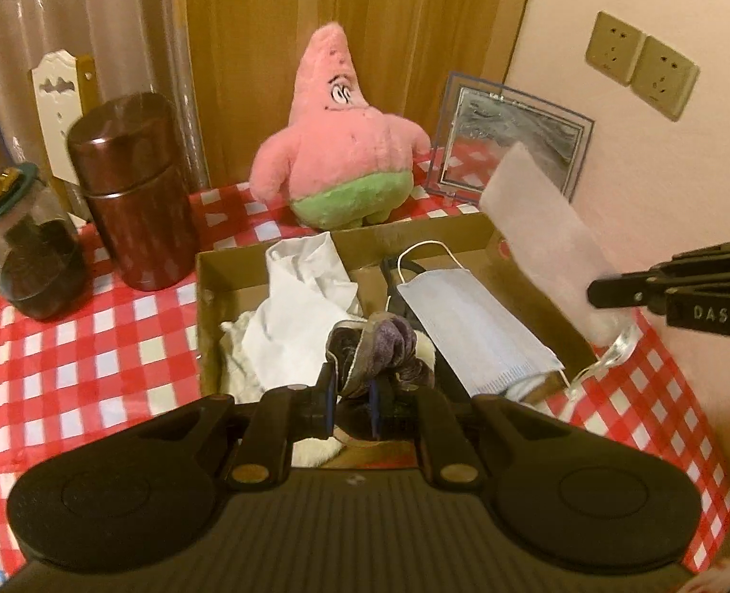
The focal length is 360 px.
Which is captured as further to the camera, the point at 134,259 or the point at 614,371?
the point at 614,371

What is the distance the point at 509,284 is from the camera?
0.399m

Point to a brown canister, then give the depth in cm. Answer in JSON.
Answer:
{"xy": [130, 193], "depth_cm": 25.9}

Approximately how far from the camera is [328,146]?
1.117 feet

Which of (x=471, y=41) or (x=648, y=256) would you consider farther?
(x=471, y=41)

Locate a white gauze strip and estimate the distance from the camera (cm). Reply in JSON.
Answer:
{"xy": [546, 226], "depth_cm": 20.2}

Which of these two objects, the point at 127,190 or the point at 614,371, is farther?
the point at 614,371

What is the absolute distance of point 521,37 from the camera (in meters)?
0.442

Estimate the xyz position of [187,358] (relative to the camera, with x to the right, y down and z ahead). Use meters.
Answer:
(-0.172, 0.062, 0.314)

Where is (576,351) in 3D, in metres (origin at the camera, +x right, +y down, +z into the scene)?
(0.208, 0.055, 0.303)

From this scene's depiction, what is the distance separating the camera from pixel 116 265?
326 mm

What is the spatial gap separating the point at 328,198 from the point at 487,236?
0.199 metres

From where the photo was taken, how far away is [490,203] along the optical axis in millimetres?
224

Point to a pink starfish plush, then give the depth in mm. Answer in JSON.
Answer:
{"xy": [341, 140], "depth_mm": 340}

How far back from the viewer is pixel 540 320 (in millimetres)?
354

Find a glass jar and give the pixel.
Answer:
[30, 255]

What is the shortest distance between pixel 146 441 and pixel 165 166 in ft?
0.966

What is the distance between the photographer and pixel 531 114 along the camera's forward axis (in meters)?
0.397

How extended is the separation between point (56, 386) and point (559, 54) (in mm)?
795

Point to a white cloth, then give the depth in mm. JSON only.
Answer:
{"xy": [298, 317], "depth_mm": 266}

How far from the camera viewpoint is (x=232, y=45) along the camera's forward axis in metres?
0.316

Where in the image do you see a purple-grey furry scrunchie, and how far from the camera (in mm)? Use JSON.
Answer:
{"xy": [388, 346], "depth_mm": 144}

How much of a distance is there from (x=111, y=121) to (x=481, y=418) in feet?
1.121
